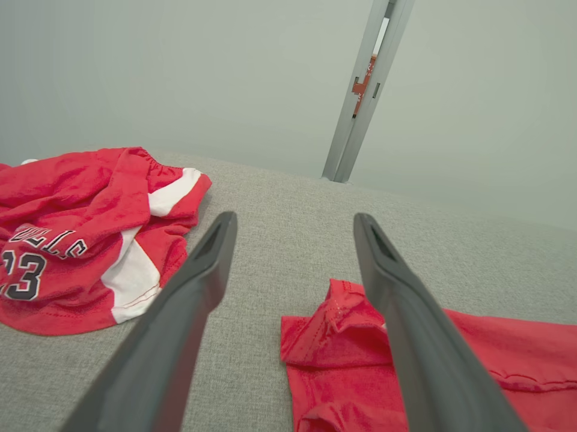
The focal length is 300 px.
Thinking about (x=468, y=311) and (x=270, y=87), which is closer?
(x=468, y=311)

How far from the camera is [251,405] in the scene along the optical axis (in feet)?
0.58

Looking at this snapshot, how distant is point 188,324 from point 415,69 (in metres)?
0.75

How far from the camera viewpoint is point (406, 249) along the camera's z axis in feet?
1.10

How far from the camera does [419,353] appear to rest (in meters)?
0.06

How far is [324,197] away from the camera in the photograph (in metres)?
0.41

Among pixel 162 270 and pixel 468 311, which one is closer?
pixel 162 270

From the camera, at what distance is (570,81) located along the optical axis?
2.168 feet

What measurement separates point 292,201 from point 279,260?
0.11 m

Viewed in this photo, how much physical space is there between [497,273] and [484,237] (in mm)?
89

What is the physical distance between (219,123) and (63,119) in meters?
0.38

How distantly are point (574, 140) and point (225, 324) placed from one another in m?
1.00

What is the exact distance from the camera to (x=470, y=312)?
10.79 inches

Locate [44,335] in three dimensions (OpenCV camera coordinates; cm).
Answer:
(-15.4, 7.6, 18.1)

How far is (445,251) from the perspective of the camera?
35.1 cm

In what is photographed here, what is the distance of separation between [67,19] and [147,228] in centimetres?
62.7

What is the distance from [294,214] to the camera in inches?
13.66

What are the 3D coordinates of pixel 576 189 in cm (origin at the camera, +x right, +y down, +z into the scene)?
(83.6, -7.7, 82.8)

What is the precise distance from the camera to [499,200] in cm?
83.9

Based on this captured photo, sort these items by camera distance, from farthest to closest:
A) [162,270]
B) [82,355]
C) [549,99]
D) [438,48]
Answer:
[549,99] → [438,48] → [162,270] → [82,355]

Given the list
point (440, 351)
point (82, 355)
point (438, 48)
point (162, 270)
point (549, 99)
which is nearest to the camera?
point (440, 351)

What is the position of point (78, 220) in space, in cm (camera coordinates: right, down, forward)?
(-16.3, 0.3, 22.3)

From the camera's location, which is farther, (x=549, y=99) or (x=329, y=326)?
(x=549, y=99)
